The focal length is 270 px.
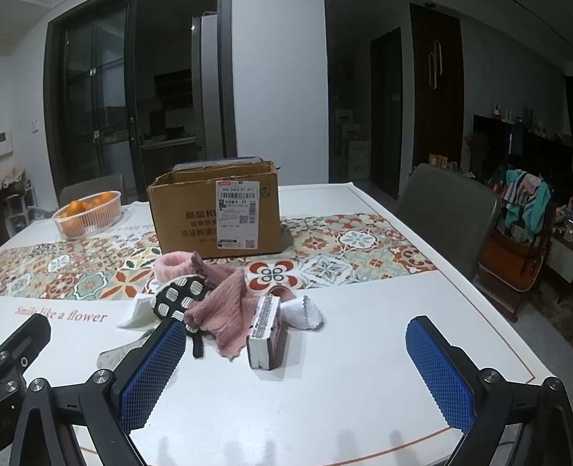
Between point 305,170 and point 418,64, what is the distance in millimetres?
1771

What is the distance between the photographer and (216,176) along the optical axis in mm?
564

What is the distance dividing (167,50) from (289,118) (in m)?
2.790

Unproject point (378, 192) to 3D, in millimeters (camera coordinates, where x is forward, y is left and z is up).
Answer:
(3310, -1187, 525)

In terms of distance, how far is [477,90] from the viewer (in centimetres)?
215.9

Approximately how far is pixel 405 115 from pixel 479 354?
112.85 inches

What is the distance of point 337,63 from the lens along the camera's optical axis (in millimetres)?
3335

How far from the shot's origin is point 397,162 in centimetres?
289.2

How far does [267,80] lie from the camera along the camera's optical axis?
1.460 m

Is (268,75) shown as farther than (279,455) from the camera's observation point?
Yes

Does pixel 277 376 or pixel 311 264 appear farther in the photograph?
pixel 311 264

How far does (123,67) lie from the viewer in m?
1.377

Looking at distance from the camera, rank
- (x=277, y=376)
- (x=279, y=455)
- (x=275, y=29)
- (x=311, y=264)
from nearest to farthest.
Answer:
(x=279, y=455), (x=277, y=376), (x=311, y=264), (x=275, y=29)

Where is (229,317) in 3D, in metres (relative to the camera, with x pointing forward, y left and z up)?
(0.308, 0.069, -0.101)

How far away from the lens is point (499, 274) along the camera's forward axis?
3.952 feet

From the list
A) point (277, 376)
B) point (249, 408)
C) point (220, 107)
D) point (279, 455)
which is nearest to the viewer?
point (279, 455)

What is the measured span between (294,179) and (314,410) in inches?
63.21

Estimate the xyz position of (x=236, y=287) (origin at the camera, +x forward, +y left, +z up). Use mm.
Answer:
(336, 64, -70)

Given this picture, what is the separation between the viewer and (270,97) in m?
1.506

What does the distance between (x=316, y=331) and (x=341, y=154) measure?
144.56 inches

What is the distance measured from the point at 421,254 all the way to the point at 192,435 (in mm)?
476

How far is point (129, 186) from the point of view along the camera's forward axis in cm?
175.3

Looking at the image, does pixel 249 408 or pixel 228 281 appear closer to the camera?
pixel 249 408
